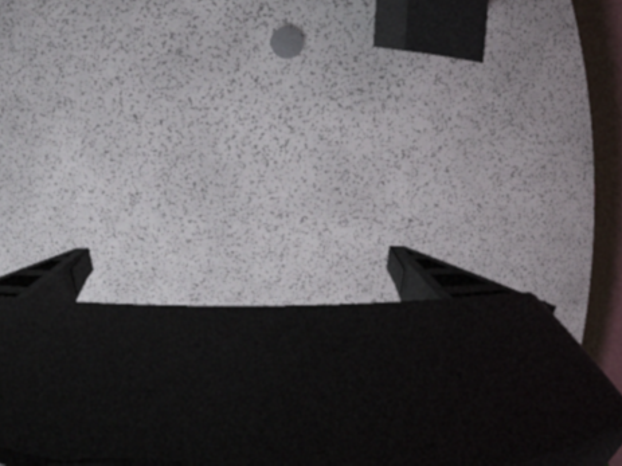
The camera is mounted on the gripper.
Q: After a 32 cm push forward along its pointing axis, is the end effector still shy of pixel (0, 176)?
1) Yes
2) No
A: 2) No
Q: Lining up with the block at (433, 18) — what's the left/right and up/down move for the gripper?
1) 9 cm right, 9 cm up
2) 9 cm left, 9 cm down
3) 9 cm right, 9 cm down
4) 9 cm left, 9 cm up
A: 1) 9 cm right, 9 cm up
Q: What's the distance between the gripper's fingertips and the coin at (286, 42)?
1) 3 cm
2) 17 cm
3) 6 cm
4) 10 cm
A: 2) 17 cm
Q: How far is the fingertip position from pixel (434, 210)?
1) 98 cm
2) 21 cm
3) 46 cm
4) 212 cm
A: 2) 21 cm
